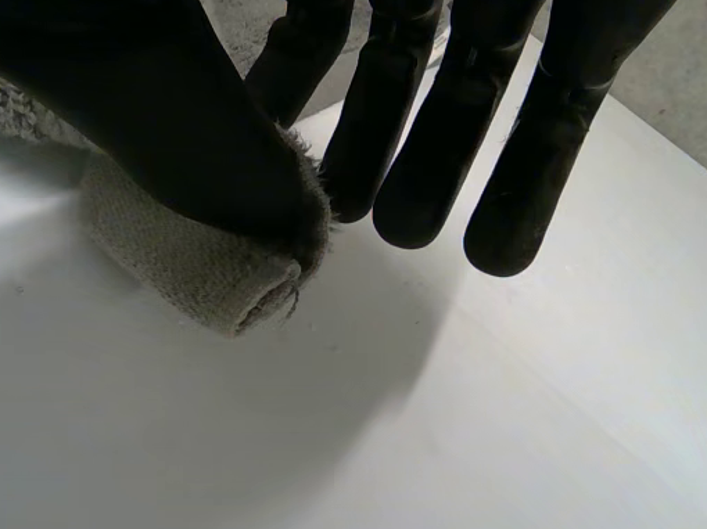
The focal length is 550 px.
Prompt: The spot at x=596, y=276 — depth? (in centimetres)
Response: approximately 24.6 centimeters

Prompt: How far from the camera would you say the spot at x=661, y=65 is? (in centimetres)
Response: approximately 58.9 centimeters

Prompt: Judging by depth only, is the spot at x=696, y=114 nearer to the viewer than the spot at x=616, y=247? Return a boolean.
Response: false

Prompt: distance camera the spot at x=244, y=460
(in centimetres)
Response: approximately 10.6 centimeters

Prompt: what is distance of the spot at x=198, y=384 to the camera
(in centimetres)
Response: approximately 11.2 centimeters

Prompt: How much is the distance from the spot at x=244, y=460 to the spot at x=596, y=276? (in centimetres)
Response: approximately 19.3 centimeters

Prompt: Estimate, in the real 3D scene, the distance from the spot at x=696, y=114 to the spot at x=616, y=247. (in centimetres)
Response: approximately 41.9 centimeters

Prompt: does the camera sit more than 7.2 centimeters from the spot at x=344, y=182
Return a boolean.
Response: true

